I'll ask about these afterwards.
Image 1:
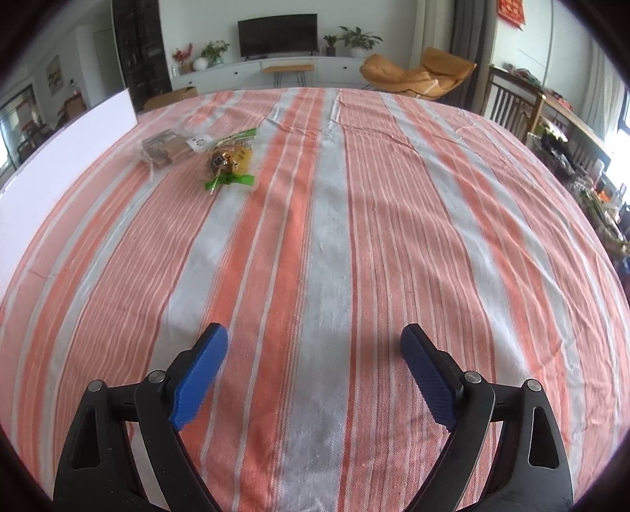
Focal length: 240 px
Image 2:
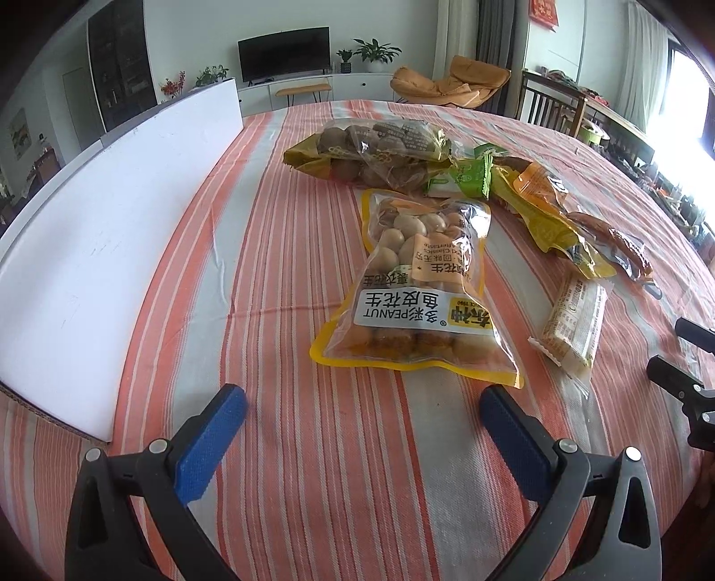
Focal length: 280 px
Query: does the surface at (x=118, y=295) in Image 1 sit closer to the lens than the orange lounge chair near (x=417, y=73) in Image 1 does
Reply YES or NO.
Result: YES.
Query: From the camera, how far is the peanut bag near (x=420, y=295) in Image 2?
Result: 11.9 cm.
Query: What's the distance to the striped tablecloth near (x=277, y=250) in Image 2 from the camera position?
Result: 17.3 cm.
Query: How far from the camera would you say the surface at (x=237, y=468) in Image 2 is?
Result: 9.4 cm.
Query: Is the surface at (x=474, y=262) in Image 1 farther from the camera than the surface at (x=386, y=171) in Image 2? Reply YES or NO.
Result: NO.
